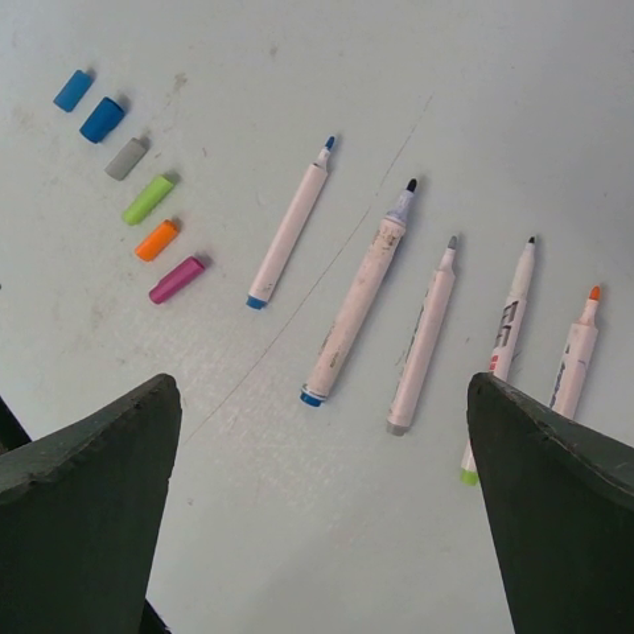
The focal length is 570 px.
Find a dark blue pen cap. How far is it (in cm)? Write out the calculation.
Location: (69, 98)
Edges: (61, 107), (86, 73)
Size in pixels = √((86 - 61)² + (107 - 73)²) = 42 px
Actual size ≈ 3.1 cm
Distance = focal length × actual size / size in pixels = 570 × 3.1 / 42 = 42.1 cm
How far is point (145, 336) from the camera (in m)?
0.382
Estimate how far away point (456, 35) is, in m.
0.319
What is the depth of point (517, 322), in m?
0.292
